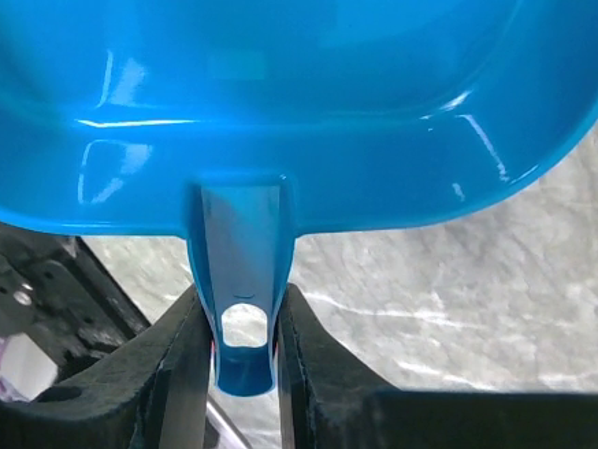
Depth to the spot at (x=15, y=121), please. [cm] 9.9 centimetres.
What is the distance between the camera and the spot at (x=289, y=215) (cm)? 10.2 centimetres.
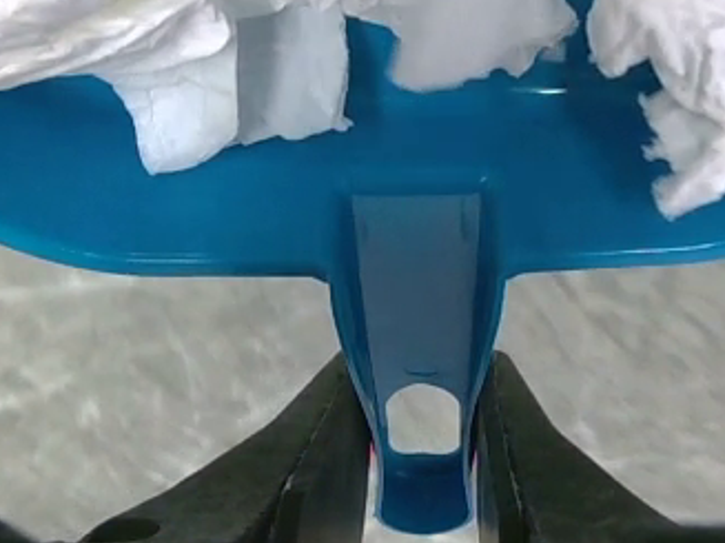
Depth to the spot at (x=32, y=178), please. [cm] 9.7 centimetres.
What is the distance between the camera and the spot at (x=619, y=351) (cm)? 27.8 centimetres.
